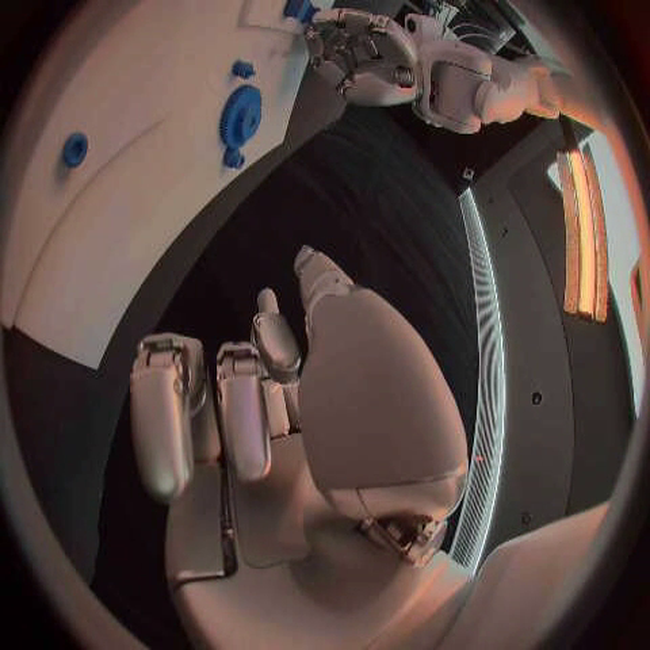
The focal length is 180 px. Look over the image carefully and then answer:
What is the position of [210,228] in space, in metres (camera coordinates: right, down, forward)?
(-0.171, -0.122, 0.240)

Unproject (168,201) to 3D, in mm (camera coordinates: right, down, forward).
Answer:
(-142, -93, 121)

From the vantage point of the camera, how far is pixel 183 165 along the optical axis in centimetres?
11.4

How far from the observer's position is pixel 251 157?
21.7 cm

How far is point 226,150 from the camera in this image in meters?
0.16

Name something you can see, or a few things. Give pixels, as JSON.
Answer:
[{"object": "gear", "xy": [244, 114]}]

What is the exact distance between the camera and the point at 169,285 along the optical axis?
19.8 cm

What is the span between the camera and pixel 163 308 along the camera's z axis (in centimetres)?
19.9

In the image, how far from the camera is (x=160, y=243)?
13.8cm

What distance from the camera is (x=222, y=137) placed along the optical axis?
136 mm

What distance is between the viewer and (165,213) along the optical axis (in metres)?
0.12
